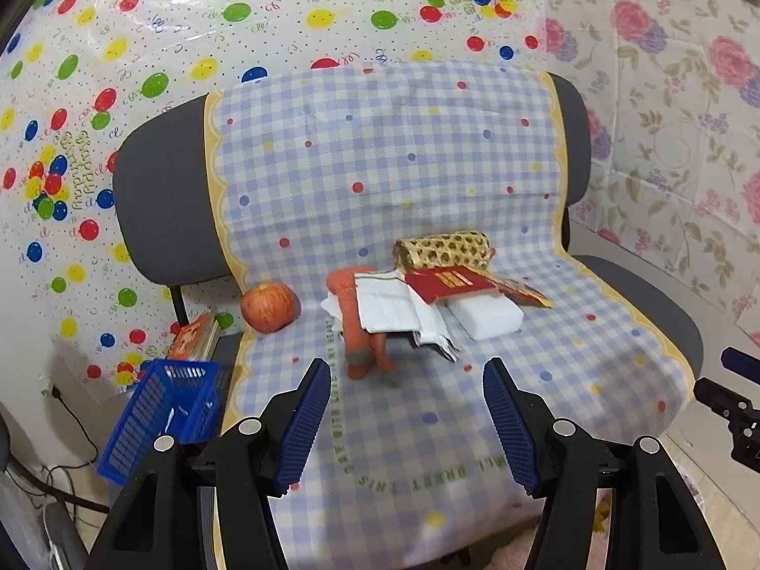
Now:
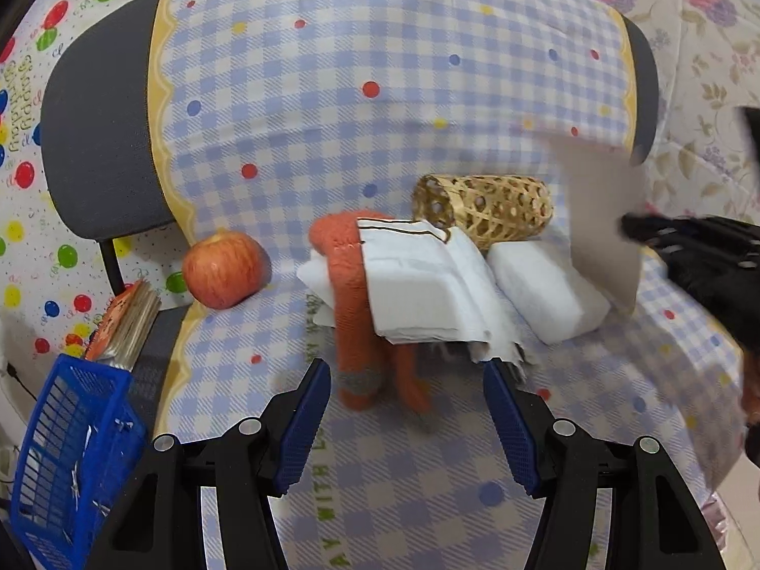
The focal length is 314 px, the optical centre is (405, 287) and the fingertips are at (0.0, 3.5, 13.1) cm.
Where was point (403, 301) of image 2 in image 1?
[378, 318]
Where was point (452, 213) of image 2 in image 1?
[413, 264]
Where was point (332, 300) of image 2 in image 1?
[341, 320]
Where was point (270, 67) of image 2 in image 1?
[293, 174]
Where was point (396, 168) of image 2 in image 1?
[379, 235]
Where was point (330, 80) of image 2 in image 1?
[331, 183]
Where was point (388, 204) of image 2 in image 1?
[376, 259]
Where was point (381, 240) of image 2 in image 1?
[366, 284]
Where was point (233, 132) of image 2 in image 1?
[272, 217]
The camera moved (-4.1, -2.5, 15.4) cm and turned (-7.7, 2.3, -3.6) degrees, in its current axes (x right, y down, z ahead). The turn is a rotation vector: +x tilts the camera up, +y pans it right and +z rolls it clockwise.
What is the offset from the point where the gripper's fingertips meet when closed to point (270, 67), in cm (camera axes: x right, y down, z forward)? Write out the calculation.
Same point in image 1: (293, 174)
Lens distortion: too large to triangulate
Estimated depth: about 19.5 cm
Right of the camera: about -11.1 cm
Down from the camera: about -18.3 cm
From the fingertips = (right, down, depth) - fingertips = (-11.1, -18.3, 19.5) - (0.0, 3.5, 13.1) = (-11.1, -21.8, 6.4) cm
Would closing now pinch that exact spot? no
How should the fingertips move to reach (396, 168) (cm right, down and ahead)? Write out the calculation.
Same point in image 1: (379, 235)
Lens distortion: small
Without the rotation = (379, 235) rotated by (7.7, -2.3, 3.6) degrees = (370, 188)
Disparity in x = 370 - 396 = -26 px
Pixels from centre = 370 - 405 = -35 px
Depth = (focal length * move right - pixels from centre * move ahead) / disparity = (314 * (-4.1) - (-35) * 15.4) / (-26) = (-1287.4 - (-539)) / (-26) = -748.4 / (-26) = 28.8 cm
Right of the camera: about -0.9 cm
Down from the camera: about -11.6 cm
From the fingertips = (right, down, depth) - fingertips = (-0.9, -11.6, 28.8) - (0.0, 3.5, 13.1) = (-0.9, -15.1, 15.7) cm
Would closing now pinch that exact spot? no
